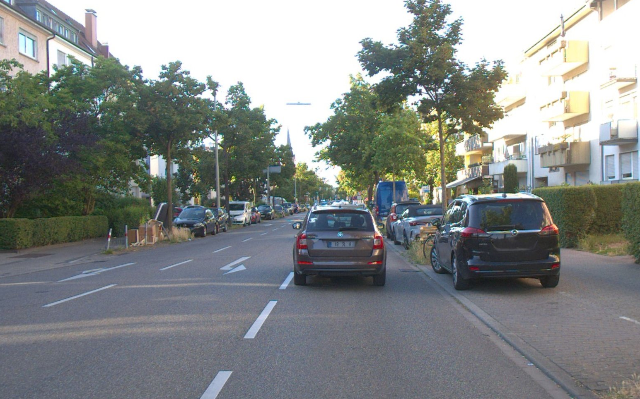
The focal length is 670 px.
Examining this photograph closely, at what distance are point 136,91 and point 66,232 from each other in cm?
715

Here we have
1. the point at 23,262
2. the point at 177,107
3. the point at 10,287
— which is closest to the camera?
the point at 10,287

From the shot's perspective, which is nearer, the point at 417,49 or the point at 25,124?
the point at 417,49

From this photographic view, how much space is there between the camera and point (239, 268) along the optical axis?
15.9 m

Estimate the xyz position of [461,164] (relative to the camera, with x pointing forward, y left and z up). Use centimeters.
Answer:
(7390, -1582, 371)

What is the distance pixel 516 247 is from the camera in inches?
434

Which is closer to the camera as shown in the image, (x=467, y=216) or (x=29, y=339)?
(x=29, y=339)

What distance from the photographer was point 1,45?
3710 cm

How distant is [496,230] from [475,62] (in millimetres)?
7384

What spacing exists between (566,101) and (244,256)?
25.5 metres

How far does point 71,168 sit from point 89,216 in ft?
17.9

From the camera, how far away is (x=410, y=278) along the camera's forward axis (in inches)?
537

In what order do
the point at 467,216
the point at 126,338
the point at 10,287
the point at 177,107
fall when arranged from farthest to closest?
the point at 177,107 → the point at 10,287 → the point at 467,216 → the point at 126,338

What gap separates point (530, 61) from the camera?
48.8 metres

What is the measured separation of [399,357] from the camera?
6.60 metres

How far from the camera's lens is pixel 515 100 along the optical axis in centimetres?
5141

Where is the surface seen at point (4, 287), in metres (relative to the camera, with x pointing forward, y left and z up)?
(14.18, 6.50, -1.73)

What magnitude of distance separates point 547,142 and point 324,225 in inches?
1458

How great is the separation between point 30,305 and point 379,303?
5454mm

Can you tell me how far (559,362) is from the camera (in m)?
6.30

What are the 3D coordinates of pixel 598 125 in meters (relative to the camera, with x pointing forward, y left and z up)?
(36.57, -15.56, 3.92)

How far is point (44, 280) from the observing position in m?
15.0

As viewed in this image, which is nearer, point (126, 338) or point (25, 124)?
point (126, 338)
